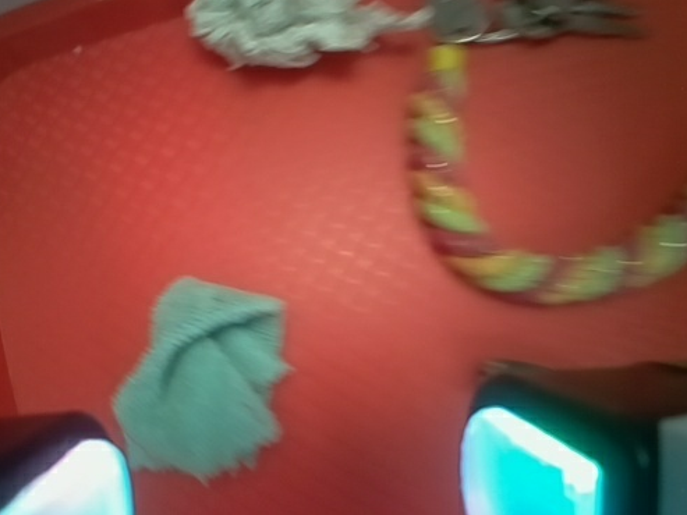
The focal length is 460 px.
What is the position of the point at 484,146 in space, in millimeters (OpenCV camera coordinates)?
(56, -44, 189)

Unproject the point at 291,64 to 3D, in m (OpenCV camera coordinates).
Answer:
(-0.020, -0.075, 0.179)

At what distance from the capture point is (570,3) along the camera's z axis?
197 mm

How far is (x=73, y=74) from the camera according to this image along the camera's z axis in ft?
0.608

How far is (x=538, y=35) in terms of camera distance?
0.640 feet

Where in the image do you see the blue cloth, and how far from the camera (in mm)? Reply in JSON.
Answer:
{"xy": [206, 379], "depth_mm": 147}

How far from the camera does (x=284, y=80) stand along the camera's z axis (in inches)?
7.43

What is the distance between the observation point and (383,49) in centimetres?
19.2

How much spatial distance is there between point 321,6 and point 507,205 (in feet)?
0.340

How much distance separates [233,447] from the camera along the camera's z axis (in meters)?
0.145

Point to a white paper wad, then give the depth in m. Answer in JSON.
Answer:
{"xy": [278, 17], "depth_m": 0.165}

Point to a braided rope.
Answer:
(551, 277)

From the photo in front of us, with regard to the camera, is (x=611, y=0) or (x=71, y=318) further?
(x=611, y=0)

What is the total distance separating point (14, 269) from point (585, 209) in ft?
0.761

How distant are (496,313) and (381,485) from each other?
0.078m

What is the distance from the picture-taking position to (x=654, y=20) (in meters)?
0.202

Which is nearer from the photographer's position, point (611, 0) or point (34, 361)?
point (34, 361)

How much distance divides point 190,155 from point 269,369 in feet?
0.300

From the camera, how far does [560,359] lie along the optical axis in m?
0.178
